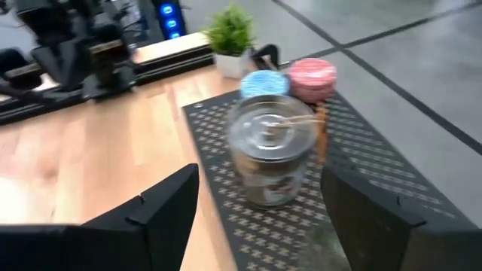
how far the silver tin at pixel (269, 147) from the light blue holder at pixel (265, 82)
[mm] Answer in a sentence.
Between the silver tin at pixel (269, 147) and the light blue holder at pixel (265, 82), the distance is 147 mm.

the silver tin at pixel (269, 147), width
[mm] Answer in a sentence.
The real width of the silver tin at pixel (269, 147) is roughly 61 mm.

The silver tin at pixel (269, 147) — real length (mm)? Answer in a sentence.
The longest visible dimension of the silver tin at pixel (269, 147) is 105 mm.

